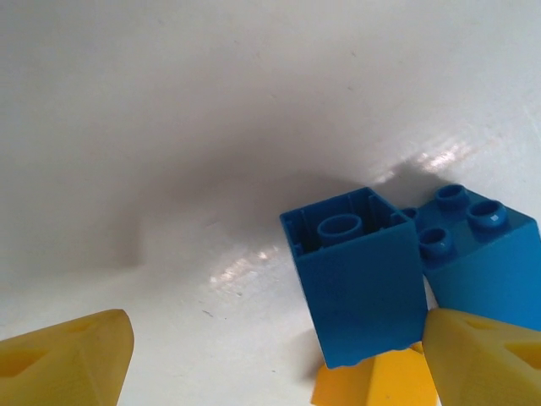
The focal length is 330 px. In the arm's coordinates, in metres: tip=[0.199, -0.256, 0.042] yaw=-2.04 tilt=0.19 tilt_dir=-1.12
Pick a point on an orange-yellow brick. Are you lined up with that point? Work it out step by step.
Orange-yellow brick: pixel (372, 386)
Going straight down, the gripper lands at: (267, 279)
Error right in the image ≈ 0.032 m
Error up in the image ≈ -0.030 m
Image right, in the arm's axes = (cos(yaw), sin(yaw)) = (cos(-2.04), sin(-2.04)) = (-0.452, -0.892)
Image up, in the arm's axes = (-sin(yaw), cos(yaw)) = (0.892, -0.452)
Move = error right × image right + error up × image up = 0.032 × (-0.452, -0.892) + (-0.030) × (0.892, -0.452) = (-0.041, -0.015) m
New position = tip + move = (0.199, -0.256) + (-0.041, -0.015) = (0.158, -0.271) m
Distance to move = √((-0.041)² + (-0.015)²) = 0.044 m
Lined up (within 0.02 m)? 0.044 ≥ 0.02, so no
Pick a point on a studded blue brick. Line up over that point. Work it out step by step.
Studded blue brick: pixel (483, 255)
Going straight down, the gripper lands at: (267, 279)
Error right in the image ≈ 0.054 m
Error up in the image ≈ 0.022 m
Image right, in the arm's axes = (cos(yaw), sin(yaw)) = (cos(-2.04), sin(-2.04)) = (-0.452, -0.892)
Image up, in the arm's axes = (-sin(yaw), cos(yaw)) = (0.892, -0.452)
Move = error right × image right + error up × image up = 0.054 × (-0.452, -0.892) + 0.022 × (0.892, -0.452) = (-0.005, -0.058) m
New position = tip + move = (0.199, -0.256) + (-0.005, -0.058) = (0.194, -0.314) m
Distance to move = √((-0.005)² + (-0.058)²) = 0.058 m
Lined up before the move (within 0.02 m)? 0.058 ≥ 0.02, so no
